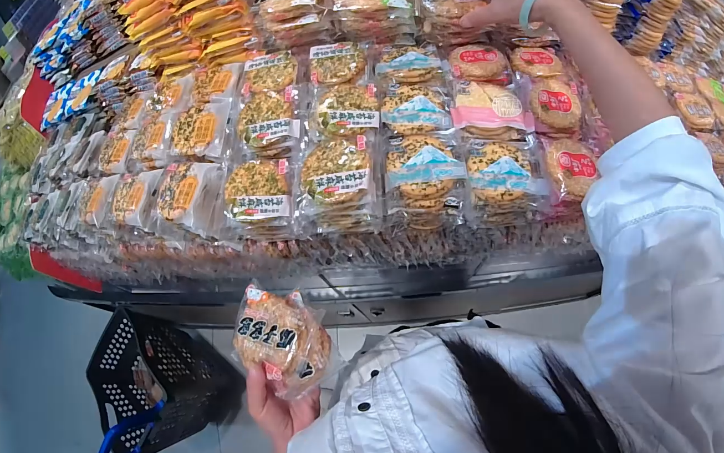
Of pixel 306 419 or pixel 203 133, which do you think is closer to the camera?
pixel 306 419

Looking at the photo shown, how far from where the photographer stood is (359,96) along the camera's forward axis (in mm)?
377

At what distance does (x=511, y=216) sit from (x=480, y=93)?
0.498ft

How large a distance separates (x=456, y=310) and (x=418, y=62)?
1.238 meters

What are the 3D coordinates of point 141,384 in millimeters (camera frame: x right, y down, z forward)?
(-953, 651, 1115)

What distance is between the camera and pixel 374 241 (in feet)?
1.489

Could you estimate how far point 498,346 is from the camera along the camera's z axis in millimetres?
236

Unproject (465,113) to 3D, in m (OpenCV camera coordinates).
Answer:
(0.116, -0.129, 0.363)

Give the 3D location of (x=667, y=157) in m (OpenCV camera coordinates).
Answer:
(0.239, -0.057, 0.187)

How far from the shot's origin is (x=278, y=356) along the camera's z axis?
12.51 inches

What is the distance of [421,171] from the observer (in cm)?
34.0

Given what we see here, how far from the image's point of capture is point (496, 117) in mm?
354

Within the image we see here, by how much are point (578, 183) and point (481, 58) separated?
20.3 cm

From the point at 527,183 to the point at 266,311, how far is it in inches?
12.13

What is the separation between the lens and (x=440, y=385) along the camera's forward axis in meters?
0.237

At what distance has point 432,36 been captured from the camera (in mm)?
406

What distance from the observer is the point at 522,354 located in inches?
8.47

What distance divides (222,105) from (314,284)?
0.437 meters

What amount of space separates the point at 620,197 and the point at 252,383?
383 millimetres
